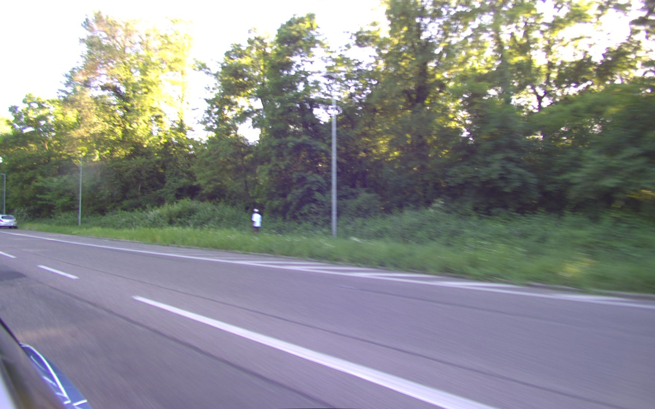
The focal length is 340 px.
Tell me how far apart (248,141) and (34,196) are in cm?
4016

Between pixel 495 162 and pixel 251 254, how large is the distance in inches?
423

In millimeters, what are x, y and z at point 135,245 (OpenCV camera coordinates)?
(-9090, 1978, 16528)

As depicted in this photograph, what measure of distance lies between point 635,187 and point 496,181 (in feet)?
21.2

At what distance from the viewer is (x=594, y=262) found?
25.8 ft

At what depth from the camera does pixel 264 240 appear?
13896 mm

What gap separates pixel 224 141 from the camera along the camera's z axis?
2648 centimetres

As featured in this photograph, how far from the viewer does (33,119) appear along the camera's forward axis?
48.2m

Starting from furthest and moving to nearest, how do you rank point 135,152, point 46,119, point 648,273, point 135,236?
point 46,119 > point 135,152 > point 135,236 > point 648,273

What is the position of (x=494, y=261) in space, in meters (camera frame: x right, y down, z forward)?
(4.45, 1.45, 8.80)

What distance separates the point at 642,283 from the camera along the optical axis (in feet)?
22.6

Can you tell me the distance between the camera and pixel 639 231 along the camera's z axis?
11077 millimetres

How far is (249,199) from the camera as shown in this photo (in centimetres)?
2891

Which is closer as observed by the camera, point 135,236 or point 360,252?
point 360,252

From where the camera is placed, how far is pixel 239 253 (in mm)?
13120

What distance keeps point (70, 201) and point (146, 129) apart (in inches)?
977

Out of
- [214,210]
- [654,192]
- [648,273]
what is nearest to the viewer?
[648,273]

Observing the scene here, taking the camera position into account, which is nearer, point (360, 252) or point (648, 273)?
point (648, 273)

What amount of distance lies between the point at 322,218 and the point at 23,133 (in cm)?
5503

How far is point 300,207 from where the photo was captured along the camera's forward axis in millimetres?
21262

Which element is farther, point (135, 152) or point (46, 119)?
point (46, 119)

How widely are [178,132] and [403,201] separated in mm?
27145

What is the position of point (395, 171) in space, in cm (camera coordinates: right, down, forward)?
(428, -181, 2001)
